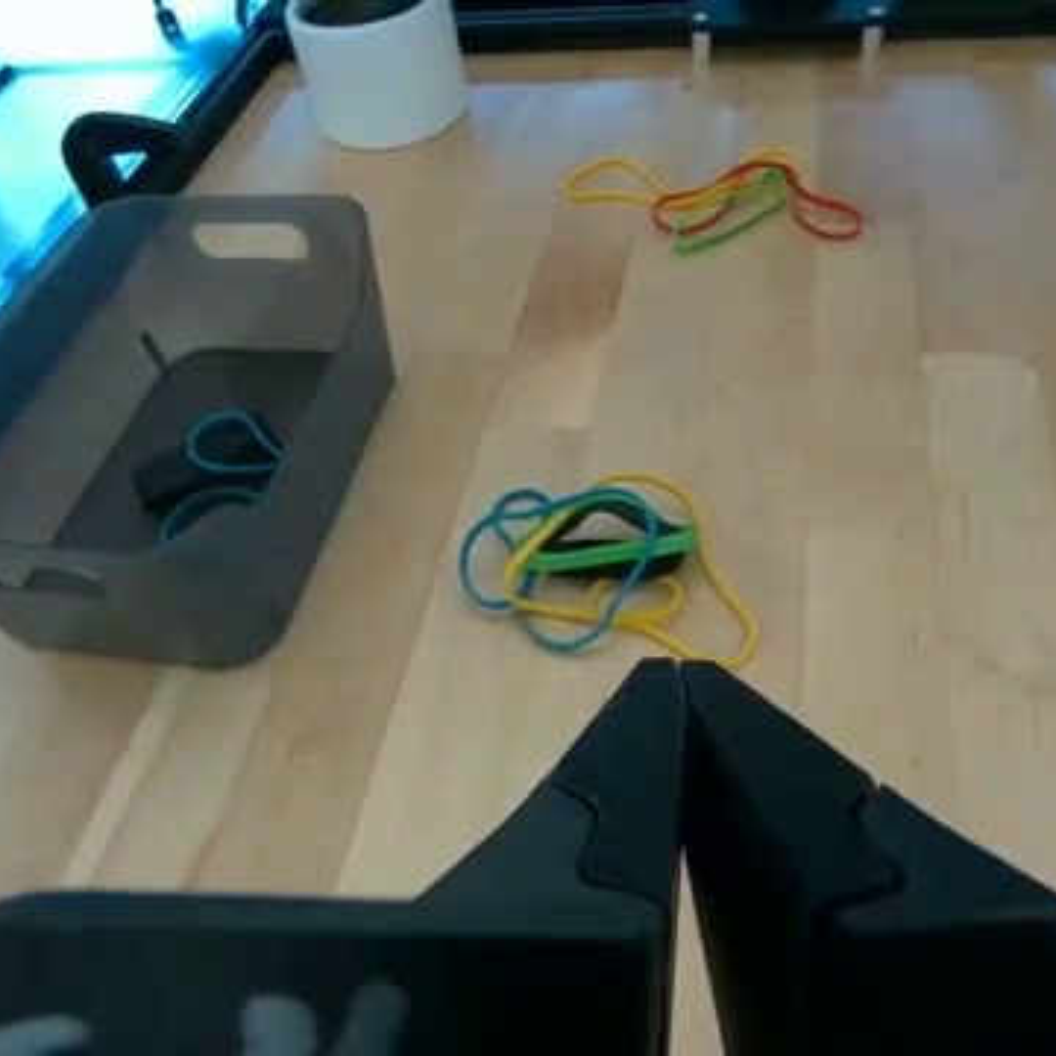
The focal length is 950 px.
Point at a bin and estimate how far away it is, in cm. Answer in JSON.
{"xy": [156, 420], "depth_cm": 44.6}
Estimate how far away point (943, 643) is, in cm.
33.0
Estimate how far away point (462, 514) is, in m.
0.393
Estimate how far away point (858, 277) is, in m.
0.462
